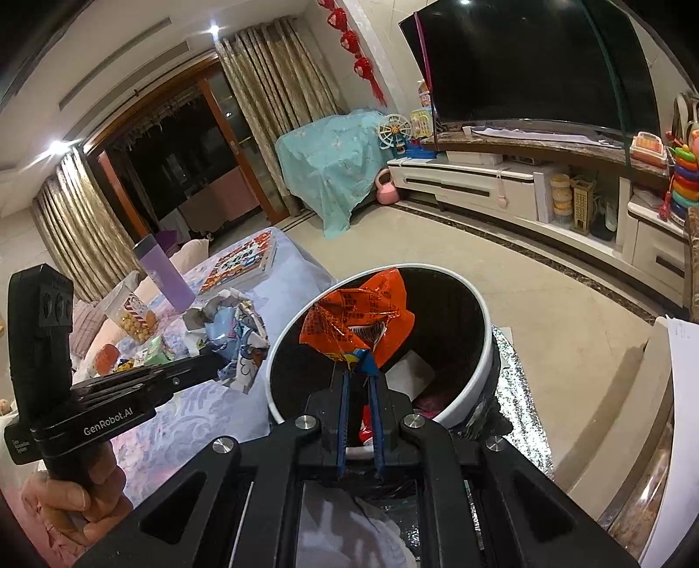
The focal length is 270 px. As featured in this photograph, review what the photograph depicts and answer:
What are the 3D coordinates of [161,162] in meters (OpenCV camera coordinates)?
(-2.569, -1.829, 2.524)

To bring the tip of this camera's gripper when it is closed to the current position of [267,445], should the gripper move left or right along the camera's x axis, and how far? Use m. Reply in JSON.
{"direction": "left", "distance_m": 0.026}

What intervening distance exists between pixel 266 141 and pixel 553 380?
2760 millimetres

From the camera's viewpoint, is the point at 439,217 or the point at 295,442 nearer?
the point at 295,442

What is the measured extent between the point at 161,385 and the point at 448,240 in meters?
1.319

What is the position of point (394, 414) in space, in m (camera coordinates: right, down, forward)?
(0.013, 0.038, 0.083)

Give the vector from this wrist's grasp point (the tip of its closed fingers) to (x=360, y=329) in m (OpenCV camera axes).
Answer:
(0.002, -0.022, 0.001)

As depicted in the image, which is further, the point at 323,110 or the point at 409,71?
the point at 323,110

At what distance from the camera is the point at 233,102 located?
2.043 metres

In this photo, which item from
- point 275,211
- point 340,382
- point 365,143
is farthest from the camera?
point 275,211

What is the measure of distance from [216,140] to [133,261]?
73.37 inches

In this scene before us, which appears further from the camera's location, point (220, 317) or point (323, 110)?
point (323, 110)

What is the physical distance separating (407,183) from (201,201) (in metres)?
3.058

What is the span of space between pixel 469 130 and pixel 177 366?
1431 mm

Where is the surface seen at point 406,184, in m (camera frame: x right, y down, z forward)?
(0.347, -0.780, 1.670)

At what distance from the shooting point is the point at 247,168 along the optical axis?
240.1 centimetres

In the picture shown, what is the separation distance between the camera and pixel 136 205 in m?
2.466

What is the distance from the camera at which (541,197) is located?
81.0 cm

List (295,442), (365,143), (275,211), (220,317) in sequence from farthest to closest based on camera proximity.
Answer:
(275,211) > (365,143) > (220,317) > (295,442)

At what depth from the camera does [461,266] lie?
1.074m

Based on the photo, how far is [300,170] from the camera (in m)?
1.962

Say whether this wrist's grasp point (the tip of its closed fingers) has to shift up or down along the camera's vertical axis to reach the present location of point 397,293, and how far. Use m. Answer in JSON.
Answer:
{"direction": "up", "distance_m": 0.040}

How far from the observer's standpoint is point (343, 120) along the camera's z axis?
186.0 centimetres

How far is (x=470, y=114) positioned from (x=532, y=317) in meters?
1.022

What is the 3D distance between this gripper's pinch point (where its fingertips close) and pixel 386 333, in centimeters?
2.5

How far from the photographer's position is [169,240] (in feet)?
9.383

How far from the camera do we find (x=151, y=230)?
2.730 m
